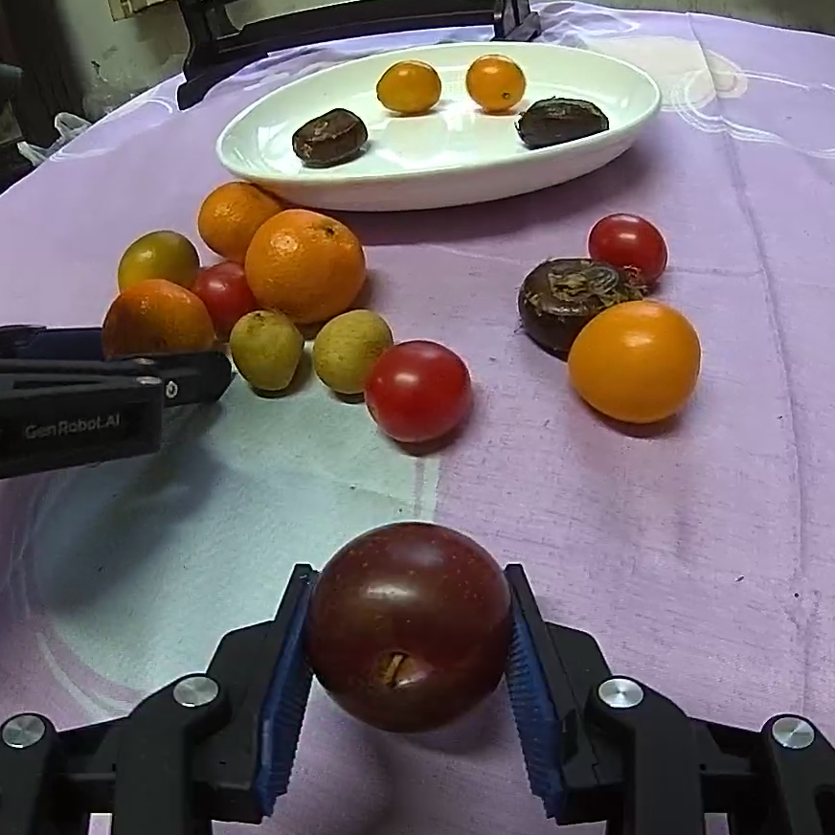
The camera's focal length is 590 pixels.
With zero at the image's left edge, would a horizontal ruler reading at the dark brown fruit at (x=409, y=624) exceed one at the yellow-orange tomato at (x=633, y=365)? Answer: No.
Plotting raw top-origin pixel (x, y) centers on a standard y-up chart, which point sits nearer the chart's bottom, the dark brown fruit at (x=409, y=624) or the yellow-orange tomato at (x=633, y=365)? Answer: The yellow-orange tomato.
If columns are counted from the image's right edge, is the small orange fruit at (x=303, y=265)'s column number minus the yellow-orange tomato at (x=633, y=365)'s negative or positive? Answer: Positive.
